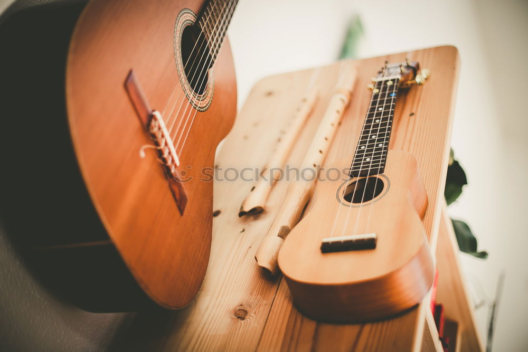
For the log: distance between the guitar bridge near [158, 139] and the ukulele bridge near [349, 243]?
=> 0.267 meters
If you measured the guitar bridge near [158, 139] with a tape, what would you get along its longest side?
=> 0.188 meters
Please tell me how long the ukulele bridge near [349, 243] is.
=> 0.067 meters
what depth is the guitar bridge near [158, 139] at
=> 0.545 meters
